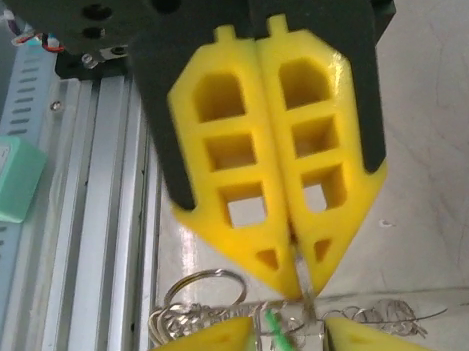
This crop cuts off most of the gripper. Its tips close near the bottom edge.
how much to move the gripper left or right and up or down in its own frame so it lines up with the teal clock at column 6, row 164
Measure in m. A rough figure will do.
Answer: Left 0.21 m and down 0.04 m
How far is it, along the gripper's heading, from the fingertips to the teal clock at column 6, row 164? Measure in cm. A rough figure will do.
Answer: 20 cm
